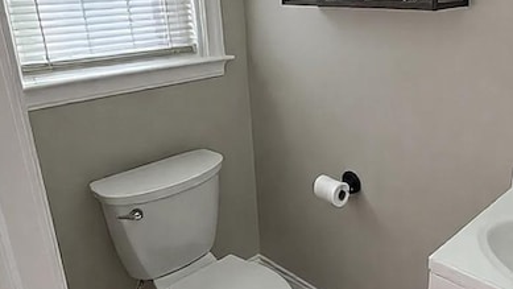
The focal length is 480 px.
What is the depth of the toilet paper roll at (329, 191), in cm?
168.2
